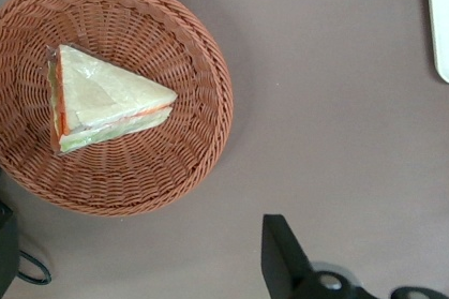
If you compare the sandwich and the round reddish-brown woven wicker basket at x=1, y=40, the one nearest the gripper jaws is the sandwich.
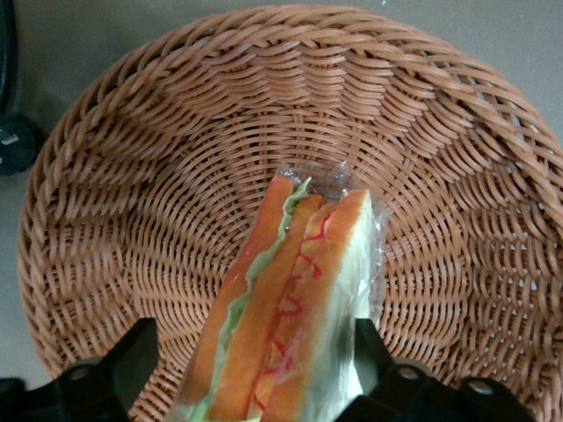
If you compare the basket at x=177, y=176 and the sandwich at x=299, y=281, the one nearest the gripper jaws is the sandwich.
